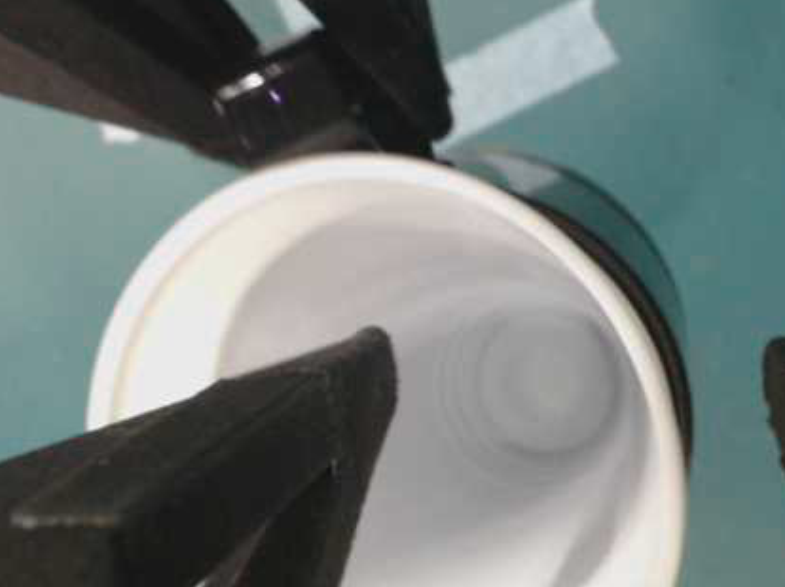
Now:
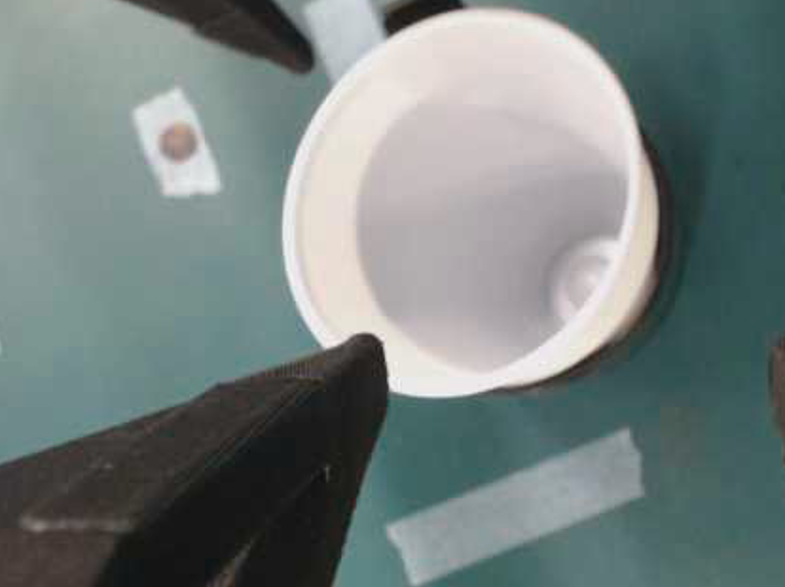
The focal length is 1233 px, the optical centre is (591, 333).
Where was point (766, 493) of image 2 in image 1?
[766, 448]
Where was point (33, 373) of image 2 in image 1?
out of view
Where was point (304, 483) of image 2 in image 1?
on the gripper
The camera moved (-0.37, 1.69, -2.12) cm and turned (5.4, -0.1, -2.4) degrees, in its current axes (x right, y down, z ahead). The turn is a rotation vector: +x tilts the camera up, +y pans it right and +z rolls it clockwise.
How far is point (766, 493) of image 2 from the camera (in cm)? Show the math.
Match in image 1: (766, 448)
Lens distortion: small
Corrected for the turn = (766, 448) rotated by (-5.4, 0.1, 2.4) degrees = (763, 574)
Disparity in y = 574 - 493 = 81 px
Pixels from centre = 574 - 333 = 241 px
Depth = (focal length · move down - pixels from centre · move ahead) / disparity = (1233 · 1.69 - 241 · (-2.12)) / 81 = (2083.77 - (-510.92)) / 81 = 2594.69 / 81 = 32.0 cm
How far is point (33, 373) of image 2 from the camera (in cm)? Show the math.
Match in image 1: out of view, so can't triangulate
Depth ≈ 34.7 cm
